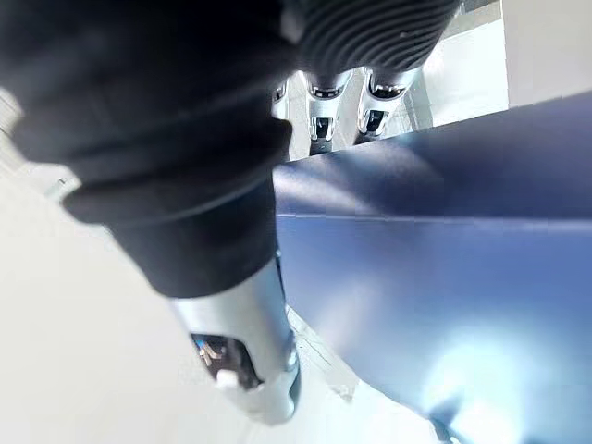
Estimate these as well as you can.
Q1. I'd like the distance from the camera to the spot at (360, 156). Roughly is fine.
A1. 12 centimeters.

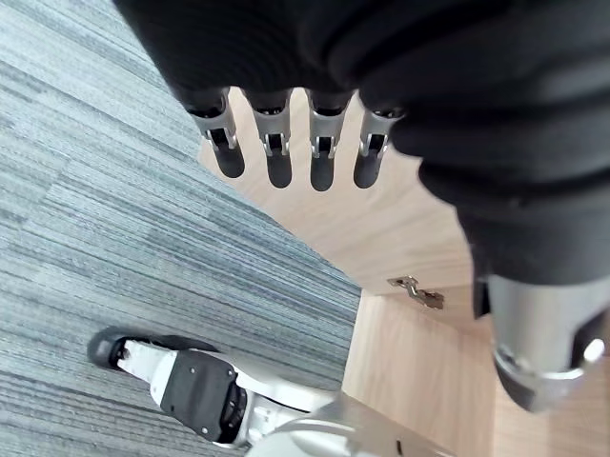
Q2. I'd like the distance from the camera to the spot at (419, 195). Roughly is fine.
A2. 33 centimeters.

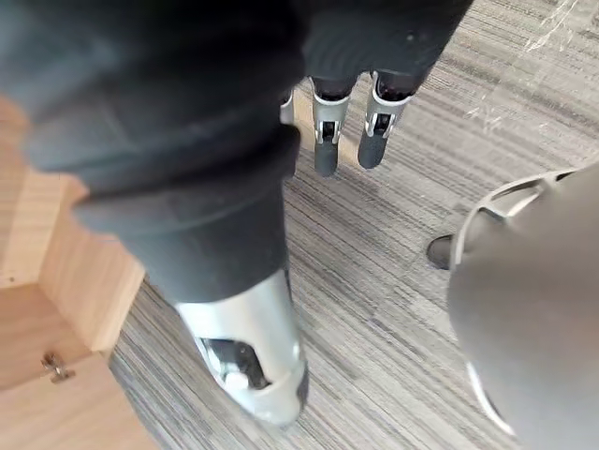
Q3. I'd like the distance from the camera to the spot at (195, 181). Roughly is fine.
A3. 4 centimeters.

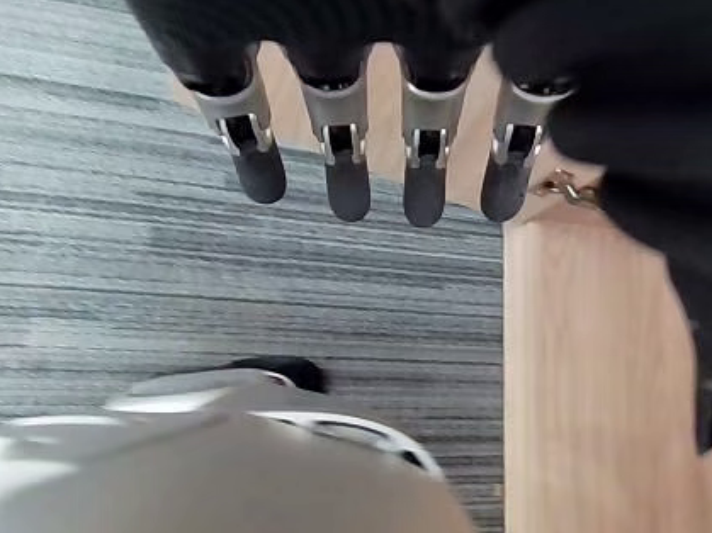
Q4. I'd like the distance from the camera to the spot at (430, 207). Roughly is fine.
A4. 17 centimeters.

